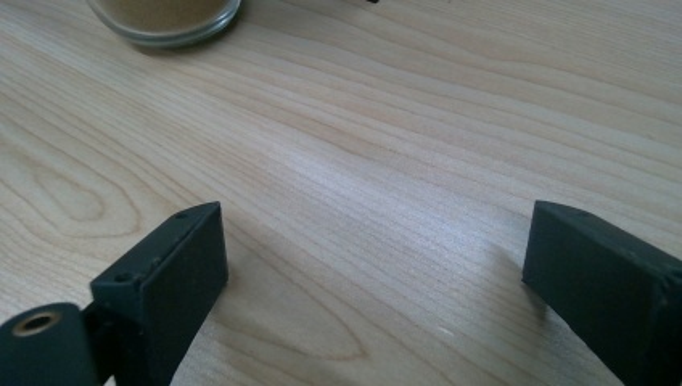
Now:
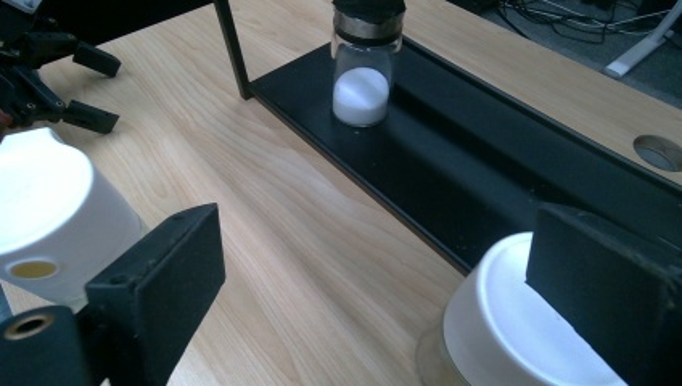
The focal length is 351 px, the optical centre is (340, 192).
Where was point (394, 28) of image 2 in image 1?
out of view
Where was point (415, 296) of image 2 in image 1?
out of view
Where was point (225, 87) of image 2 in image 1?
out of view
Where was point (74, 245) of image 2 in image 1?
out of view
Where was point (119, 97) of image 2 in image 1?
out of view
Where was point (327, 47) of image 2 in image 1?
out of view
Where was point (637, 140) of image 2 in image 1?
out of view
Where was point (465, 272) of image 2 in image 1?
out of view
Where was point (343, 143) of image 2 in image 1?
out of view
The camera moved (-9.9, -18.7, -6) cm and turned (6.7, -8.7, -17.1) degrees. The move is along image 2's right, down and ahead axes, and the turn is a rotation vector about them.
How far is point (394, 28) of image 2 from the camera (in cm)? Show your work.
Same point in image 1: out of view, so can't triangulate
Depth by eye ~ 26.4 cm
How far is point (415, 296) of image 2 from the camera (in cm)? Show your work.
Same point in image 1: out of view, so can't triangulate
Depth by eye ~ 25.6 cm
